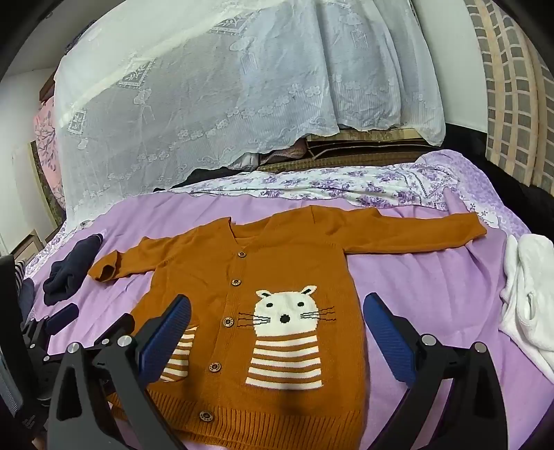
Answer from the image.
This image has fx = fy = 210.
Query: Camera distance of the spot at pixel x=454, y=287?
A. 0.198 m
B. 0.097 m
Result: A
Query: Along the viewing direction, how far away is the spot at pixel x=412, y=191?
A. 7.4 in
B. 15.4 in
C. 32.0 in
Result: B
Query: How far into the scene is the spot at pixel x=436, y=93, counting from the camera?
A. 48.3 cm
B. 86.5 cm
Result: A
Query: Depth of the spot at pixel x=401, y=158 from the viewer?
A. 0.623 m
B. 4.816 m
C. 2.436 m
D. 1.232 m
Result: A
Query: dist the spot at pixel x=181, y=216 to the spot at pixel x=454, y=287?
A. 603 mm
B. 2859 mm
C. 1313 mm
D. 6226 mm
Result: A
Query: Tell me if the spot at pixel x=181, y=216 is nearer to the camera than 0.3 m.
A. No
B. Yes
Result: A
